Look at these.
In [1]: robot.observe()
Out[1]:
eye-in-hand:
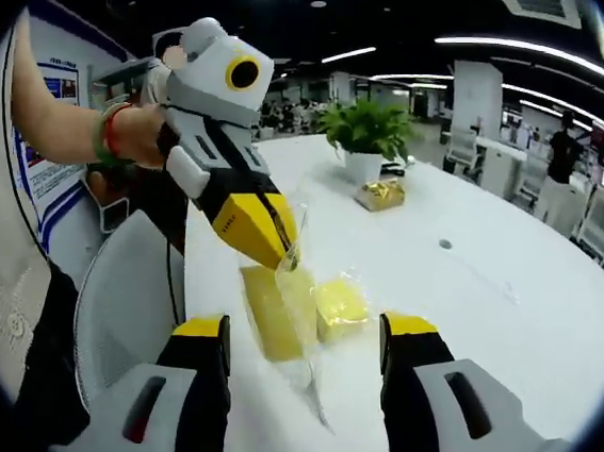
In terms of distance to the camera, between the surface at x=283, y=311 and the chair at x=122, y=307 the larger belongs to the chair at x=122, y=307.
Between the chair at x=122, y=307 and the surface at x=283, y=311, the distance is 32.5cm.
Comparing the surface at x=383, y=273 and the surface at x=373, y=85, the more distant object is the surface at x=373, y=85.
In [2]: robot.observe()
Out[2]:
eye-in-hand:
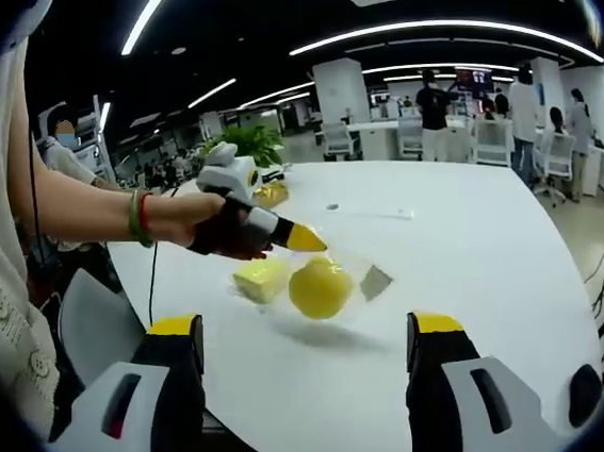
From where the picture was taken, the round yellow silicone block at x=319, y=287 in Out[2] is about 25.7cm away.
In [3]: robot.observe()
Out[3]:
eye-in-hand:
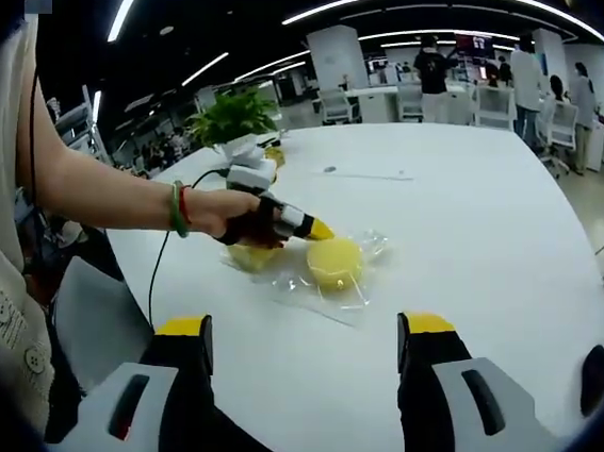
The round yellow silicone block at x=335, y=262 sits 29.9cm from the camera.
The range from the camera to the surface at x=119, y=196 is 21.2cm.
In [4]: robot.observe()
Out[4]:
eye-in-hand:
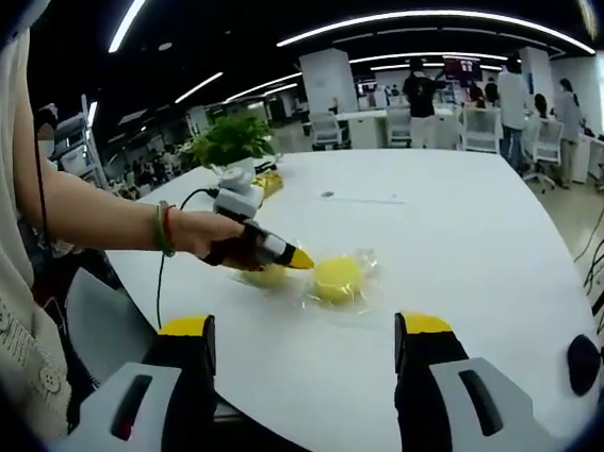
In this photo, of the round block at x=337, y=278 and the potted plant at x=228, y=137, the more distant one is the potted plant.
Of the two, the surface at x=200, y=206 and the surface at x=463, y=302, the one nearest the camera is the surface at x=463, y=302.
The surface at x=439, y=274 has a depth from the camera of 33.1cm.
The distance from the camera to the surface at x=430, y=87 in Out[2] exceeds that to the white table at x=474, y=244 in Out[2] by 165.6cm.
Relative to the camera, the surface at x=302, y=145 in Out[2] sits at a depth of 497.1cm.
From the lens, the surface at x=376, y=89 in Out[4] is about 476.6cm away.
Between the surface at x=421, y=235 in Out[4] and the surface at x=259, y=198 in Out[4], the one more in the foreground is the surface at x=259, y=198 in Out[4].
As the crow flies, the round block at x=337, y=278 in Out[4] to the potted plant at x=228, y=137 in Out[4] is 76.4cm.
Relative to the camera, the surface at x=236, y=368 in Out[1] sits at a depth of 27.5cm.
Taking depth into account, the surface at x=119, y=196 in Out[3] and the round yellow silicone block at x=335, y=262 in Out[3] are 30.0cm apart.
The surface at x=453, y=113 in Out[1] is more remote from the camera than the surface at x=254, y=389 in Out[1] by 352.9cm.
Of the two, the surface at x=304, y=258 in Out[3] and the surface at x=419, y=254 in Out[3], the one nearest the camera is the surface at x=419, y=254 in Out[3].
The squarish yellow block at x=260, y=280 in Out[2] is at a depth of 38.5cm.
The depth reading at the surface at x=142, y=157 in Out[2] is 449.4cm.
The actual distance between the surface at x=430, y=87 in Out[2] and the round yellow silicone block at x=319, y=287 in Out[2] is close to 294.8cm.
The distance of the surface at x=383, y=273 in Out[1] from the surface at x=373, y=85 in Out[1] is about 589.5cm.
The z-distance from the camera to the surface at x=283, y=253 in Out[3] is 40.2cm.
